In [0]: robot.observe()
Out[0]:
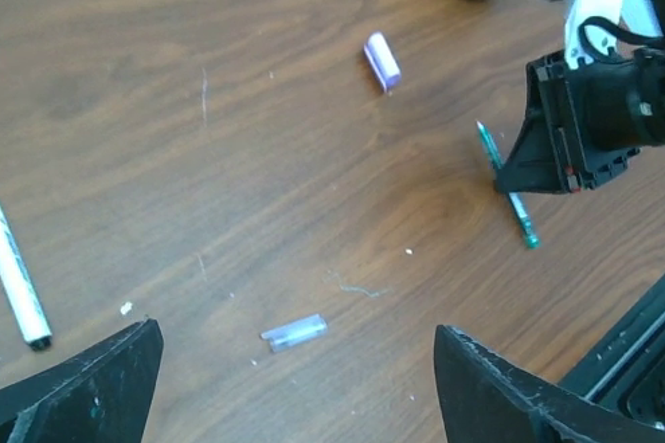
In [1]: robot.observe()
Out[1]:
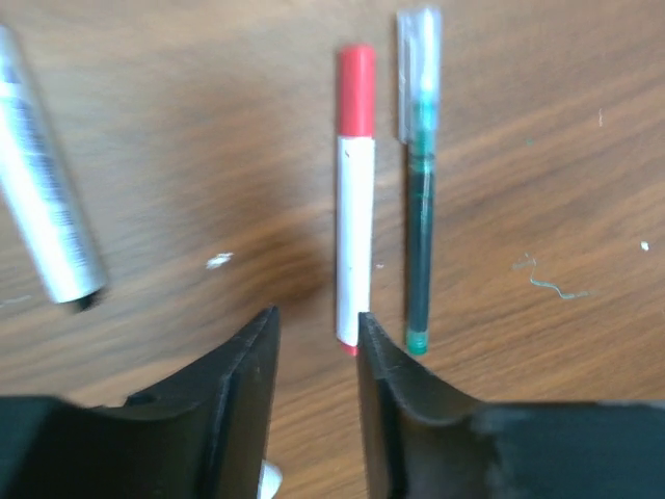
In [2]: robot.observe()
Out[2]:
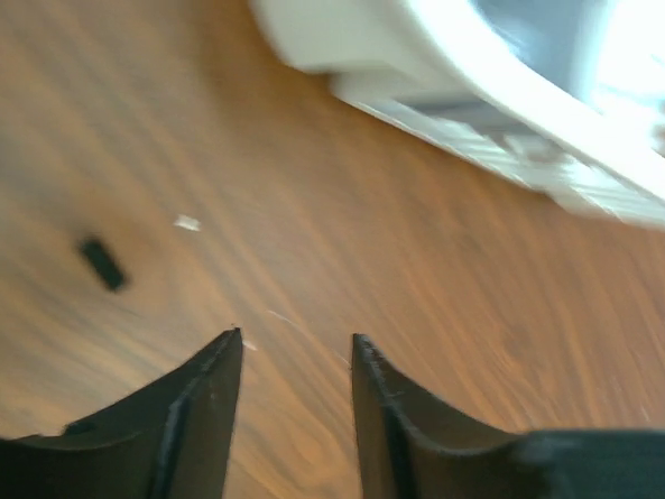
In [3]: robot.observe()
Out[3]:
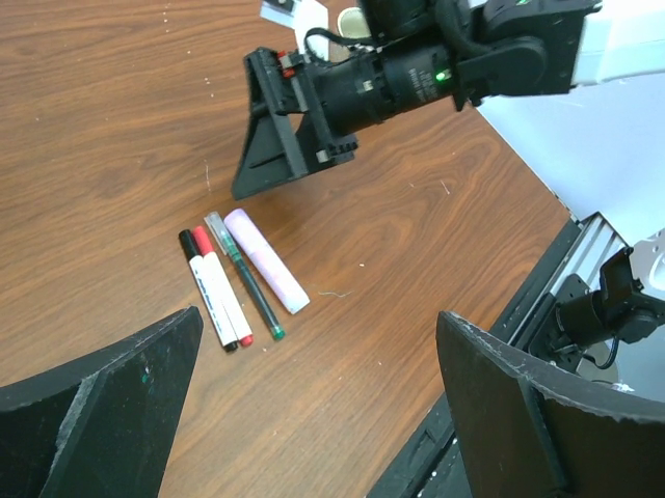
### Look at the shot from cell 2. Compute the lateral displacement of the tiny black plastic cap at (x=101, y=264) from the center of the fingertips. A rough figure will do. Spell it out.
left by eleven centimetres

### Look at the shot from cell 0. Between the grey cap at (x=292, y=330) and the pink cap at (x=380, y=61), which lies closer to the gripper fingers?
the grey cap

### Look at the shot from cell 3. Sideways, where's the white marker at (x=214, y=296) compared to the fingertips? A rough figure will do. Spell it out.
left by ten centimetres

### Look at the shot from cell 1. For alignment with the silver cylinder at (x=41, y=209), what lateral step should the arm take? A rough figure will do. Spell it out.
left by nine centimetres

